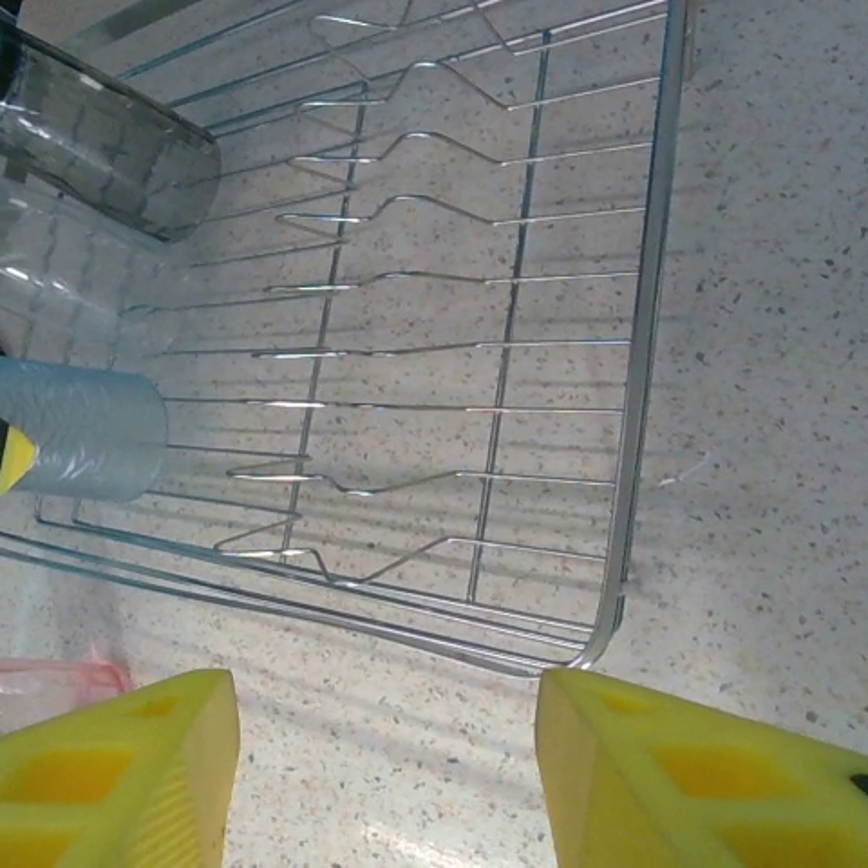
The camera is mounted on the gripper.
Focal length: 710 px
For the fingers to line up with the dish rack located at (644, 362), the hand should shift 2.9 inches right.
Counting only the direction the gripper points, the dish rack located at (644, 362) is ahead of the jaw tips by 4.8 inches.
